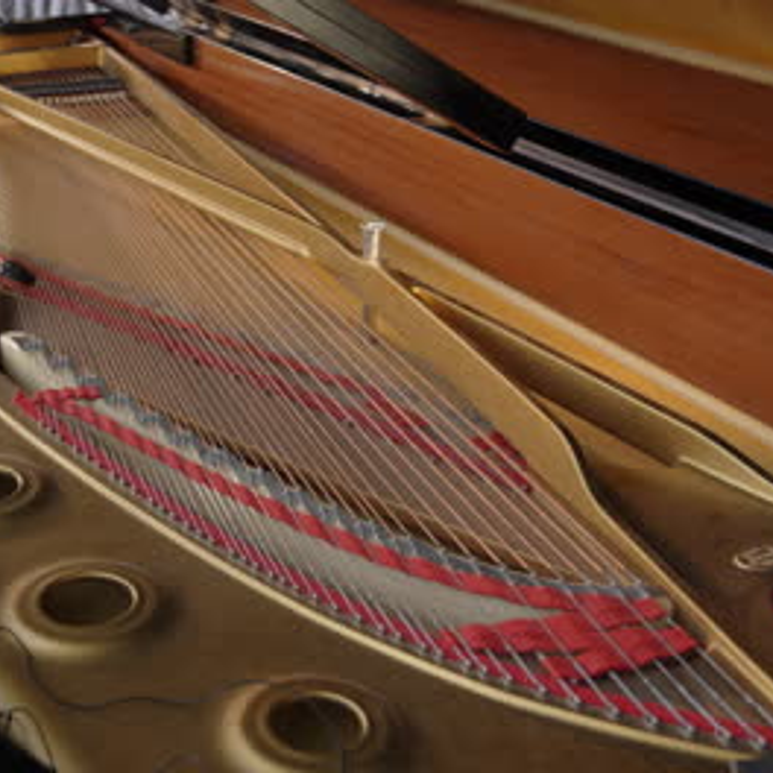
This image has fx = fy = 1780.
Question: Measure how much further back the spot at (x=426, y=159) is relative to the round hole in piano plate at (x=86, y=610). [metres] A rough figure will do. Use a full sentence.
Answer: The range offset of the spot at (x=426, y=159) beyond the round hole in piano plate at (x=86, y=610) is 0.6 meters.

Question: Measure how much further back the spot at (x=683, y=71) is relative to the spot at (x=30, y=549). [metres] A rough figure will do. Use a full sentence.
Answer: The range offset of the spot at (x=683, y=71) beyond the spot at (x=30, y=549) is 0.3 meters.

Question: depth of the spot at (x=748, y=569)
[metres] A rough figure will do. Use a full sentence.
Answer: The camera is separated from the spot at (x=748, y=569) by 1.5 meters.

